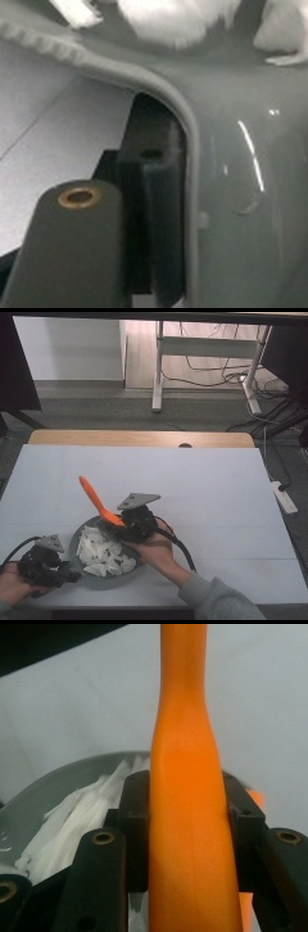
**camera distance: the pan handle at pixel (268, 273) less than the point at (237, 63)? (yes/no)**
yes

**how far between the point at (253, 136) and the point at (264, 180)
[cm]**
1.0 cm

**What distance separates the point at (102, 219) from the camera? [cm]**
7.5 cm

